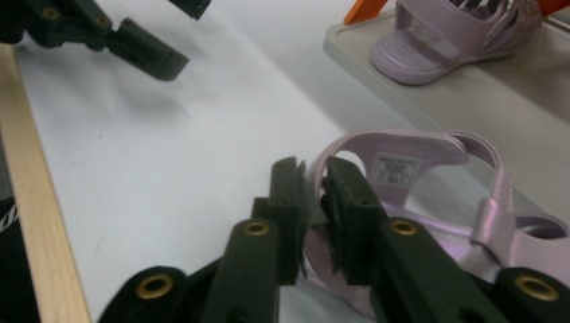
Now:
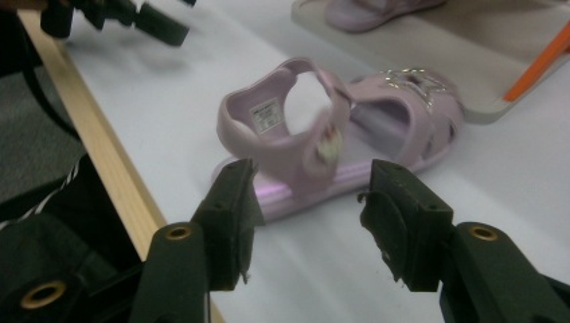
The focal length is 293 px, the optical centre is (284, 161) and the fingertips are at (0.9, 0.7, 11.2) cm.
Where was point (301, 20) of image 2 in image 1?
[339, 56]
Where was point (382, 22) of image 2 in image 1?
[443, 74]
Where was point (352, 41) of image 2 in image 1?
[405, 96]
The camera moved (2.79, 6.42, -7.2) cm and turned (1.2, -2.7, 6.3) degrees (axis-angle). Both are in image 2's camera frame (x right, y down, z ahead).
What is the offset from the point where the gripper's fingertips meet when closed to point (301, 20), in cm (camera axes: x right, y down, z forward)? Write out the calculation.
Match in image 1: (339, 56)
Lens distortion: small
With the camera's turn undone = (339, 56) rotated by (-1.2, 2.7, -6.3) degrees = (341, 56)
Parallax in x = 341 - 301 = 40 px
Pixels from centre = 341 - 284 = 57 px
Depth = (focal length · move right - pixels from centre · move ahead) / parallax = (293 · 2.79 - 57 · (-7.2)) / 40 = (817.47 - (-410.4)) / 40 = 1227.87 / 40 = 30.7 cm
Right of the camera = (x - centre x) · depth / focal length = (301 - 284) · 30.7 / 293 = 1.8 cm
Down from the camera = (y - centre y) · depth / focal length = (20 - 161) · 30.7 / 293 = -14.8 cm
Offset = (right, down, depth) - fingertips = (1.8, -14.8, 30.7) - (0.9, 0.7, 11.2) = (0.9, -15.5, 19.5) cm
Between the fingers? no
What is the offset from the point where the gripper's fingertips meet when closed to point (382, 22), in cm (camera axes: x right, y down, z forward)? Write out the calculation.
Match in image 1: (443, 74)
Lens distortion: small
With the camera's turn undone = (443, 74) rotated by (-1.2, 2.7, -6.3) degrees = (450, 60)
Parallax in x = 450 - 382 = 68 px
Pixels from centre = 450 - 284 = 166 px
Depth = (focal length · move right - pixels from centre · move ahead) / parallax = (293 · 2.79 - 166 · (-7.2)) / 68 = (817.47 - (-1195.2)) / 68 = 2012.67 / 68 = 29.6 cm
Right of the camera = (x - centre x) · depth / focal length = (382 - 284) · 29.6 / 293 = 9.9 cm
Down from the camera = (y - centre y) · depth / focal length = (22 - 161) · 29.6 / 293 = -14.0 cm
Offset = (right, down, depth) - fingertips = (9.9, -14.0, 29.6) - (0.9, 0.7, 11.2) = (9.0, -14.7, 18.4) cm
Between the fingers? no
